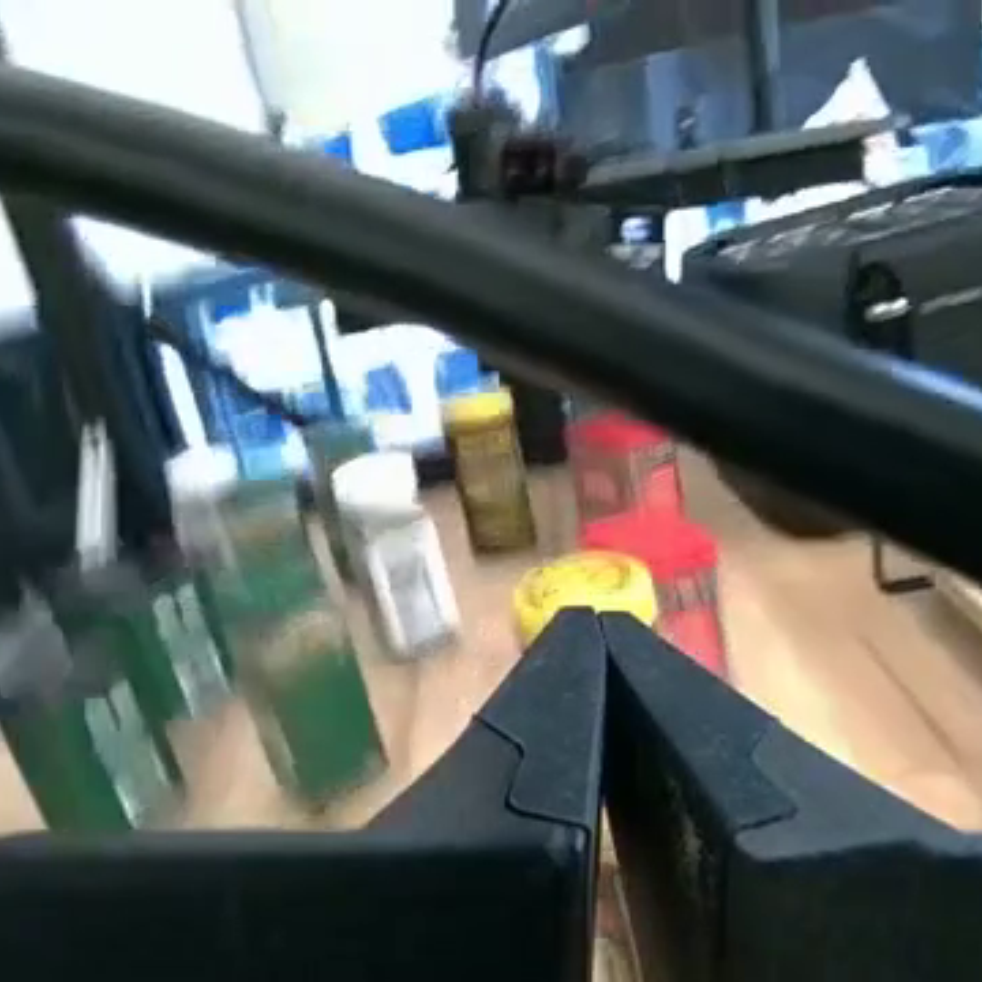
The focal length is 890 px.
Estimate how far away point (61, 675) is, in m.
0.373
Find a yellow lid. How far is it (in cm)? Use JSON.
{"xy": [598, 582], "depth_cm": 30.2}
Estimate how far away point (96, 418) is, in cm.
75.5
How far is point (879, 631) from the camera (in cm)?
43.7
